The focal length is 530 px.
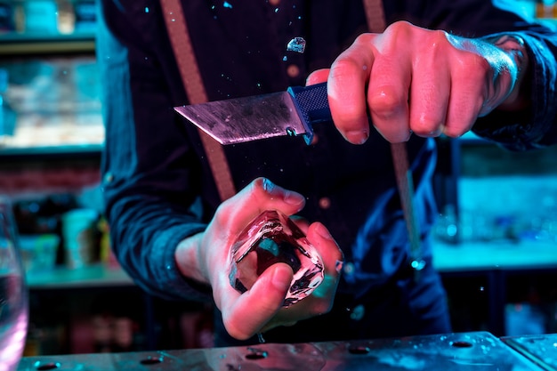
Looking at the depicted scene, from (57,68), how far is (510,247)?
4.94ft

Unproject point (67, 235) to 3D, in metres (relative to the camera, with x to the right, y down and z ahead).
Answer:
(-0.63, 0.15, 1.59)

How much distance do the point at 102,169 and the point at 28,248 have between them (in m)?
0.94

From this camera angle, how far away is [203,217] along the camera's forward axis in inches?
20.0

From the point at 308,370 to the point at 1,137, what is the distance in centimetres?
155

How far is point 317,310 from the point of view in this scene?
1.17ft

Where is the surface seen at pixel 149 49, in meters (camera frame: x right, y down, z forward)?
(-0.13, -0.14, 0.54)

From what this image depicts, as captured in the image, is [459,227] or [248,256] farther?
[459,227]

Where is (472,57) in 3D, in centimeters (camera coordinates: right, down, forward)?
(12, -8, 32)

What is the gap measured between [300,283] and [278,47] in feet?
0.49

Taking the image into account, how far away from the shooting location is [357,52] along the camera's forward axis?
318 millimetres

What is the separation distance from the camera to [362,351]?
1.34 feet

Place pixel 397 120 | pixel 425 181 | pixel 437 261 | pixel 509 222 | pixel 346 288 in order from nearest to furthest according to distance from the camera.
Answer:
pixel 397 120
pixel 346 288
pixel 425 181
pixel 437 261
pixel 509 222

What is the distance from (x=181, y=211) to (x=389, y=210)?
0.80 feet

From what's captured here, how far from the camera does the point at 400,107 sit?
30cm

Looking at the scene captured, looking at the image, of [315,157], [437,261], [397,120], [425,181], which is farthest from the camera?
[437,261]

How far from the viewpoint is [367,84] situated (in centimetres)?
31

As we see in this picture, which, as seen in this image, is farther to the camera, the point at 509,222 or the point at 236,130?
the point at 509,222

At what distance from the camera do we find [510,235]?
5.62ft

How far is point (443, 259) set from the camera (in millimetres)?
1440

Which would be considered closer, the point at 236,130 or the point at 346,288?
the point at 236,130

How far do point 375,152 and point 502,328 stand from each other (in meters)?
1.01

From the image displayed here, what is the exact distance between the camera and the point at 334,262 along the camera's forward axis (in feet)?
1.10
